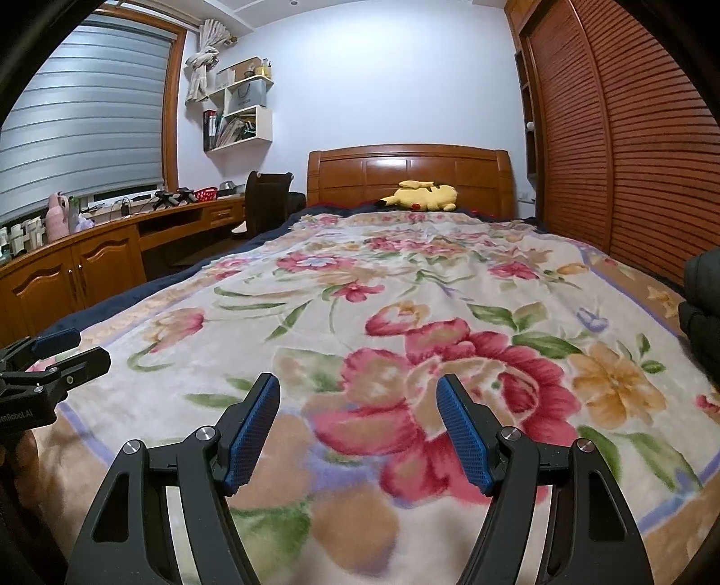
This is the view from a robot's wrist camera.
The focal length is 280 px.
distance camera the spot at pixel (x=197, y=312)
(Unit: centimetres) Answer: 42.8 cm
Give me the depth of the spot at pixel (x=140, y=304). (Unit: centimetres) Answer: 49.5 cm
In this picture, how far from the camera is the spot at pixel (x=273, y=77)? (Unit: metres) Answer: 1.539 m
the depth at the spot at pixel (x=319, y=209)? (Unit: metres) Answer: 1.587 m
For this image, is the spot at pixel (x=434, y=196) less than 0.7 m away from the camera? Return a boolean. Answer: false
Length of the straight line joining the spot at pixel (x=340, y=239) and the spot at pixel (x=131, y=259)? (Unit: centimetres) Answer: 95.6 cm
